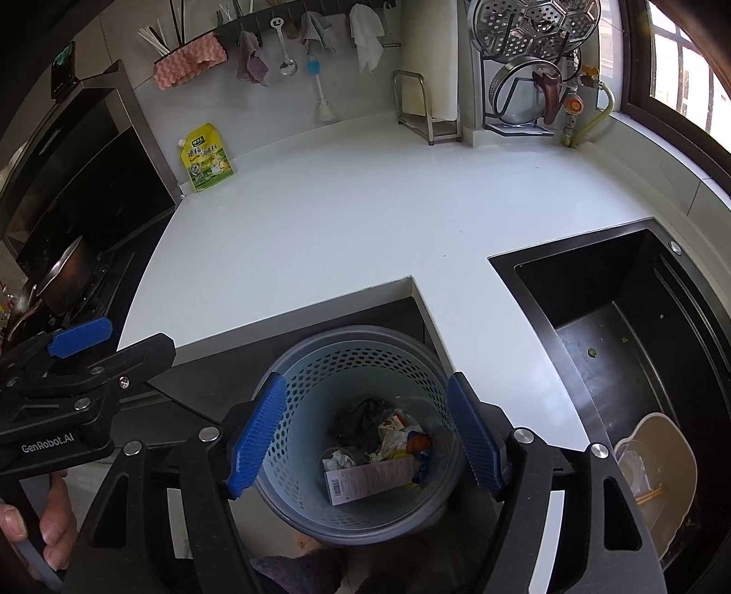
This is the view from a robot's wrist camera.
The surface at 489,437 is how far from the camera?
=> approximately 7.2 cm
How far apart are the sink at 609,330 and the barcoded packet at 372,474 in real space, point to point?
=> approximately 52.6 cm
the depth at the barcoded packet at 372,474?
=> approximately 38.8 cm
What depth does the camera see the sink at 609,330 at?
=> approximately 40.4 cm
Let me know the depth of the surface at 178,315.
=> approximately 34.8 cm
What's the range from the camera to the surface at 271,356?
=> approximately 38.4 cm
How far into the scene is the surface at 572,253, counting from the camera?
=> approximately 30.3 cm
